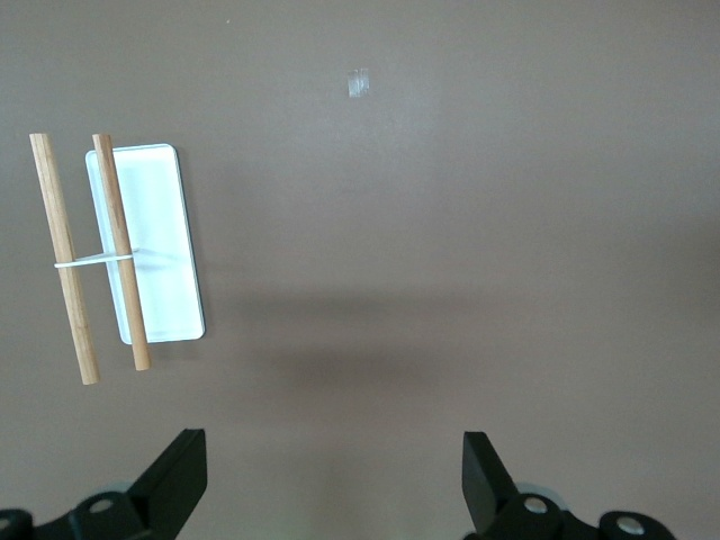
<question>Find the depth of the spot at pixel (415, 491). Give it in centimeters.</question>
<answer>60.0 centimeters</answer>
<question>The spot at pixel (161, 466) is it farther from camera than the spot at pixel (548, 156)? Return a boolean.</question>
<answer>False</answer>
<question>How far from the camera would you say the spot at pixel (658, 379) is? Give it in centimeters.</question>
<answer>57.0 centimeters</answer>
